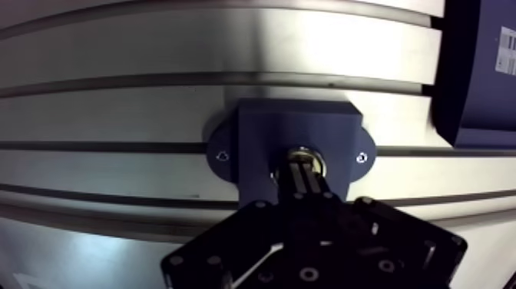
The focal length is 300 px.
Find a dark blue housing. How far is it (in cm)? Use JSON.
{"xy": [296, 127], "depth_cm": 17.2}
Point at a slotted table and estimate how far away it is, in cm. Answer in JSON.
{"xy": [115, 107], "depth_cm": 19.3}
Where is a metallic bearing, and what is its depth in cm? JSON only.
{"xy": [318, 163], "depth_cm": 17.5}
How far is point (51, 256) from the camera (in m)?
0.25
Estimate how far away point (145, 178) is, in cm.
21.8
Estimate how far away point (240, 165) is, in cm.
18.2
